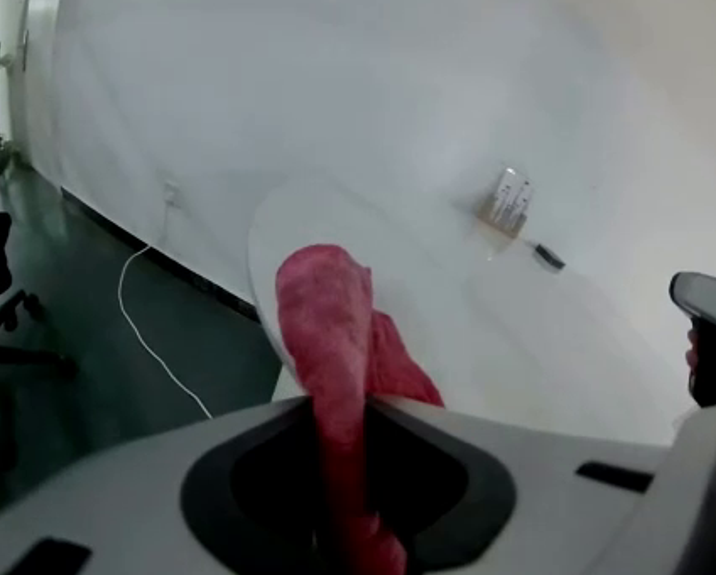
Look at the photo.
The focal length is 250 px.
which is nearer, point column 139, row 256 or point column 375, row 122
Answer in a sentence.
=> I'd say point column 375, row 122.
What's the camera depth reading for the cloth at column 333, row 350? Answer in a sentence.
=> It's about 9.8 centimeters away.
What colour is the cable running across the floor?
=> White
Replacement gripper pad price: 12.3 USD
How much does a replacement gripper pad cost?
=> 12.3 USD
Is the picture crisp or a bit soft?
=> A bit soft and blurry
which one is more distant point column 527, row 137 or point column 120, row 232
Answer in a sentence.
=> Point column 120, row 232 sits farther back.
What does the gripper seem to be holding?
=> A piece of red cloth
